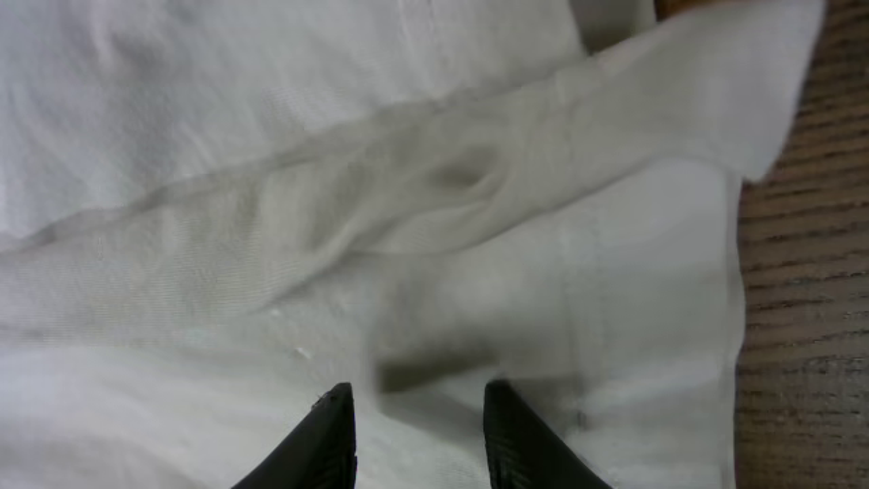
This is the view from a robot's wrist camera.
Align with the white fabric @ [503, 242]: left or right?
right
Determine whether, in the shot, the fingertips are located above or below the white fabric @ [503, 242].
below
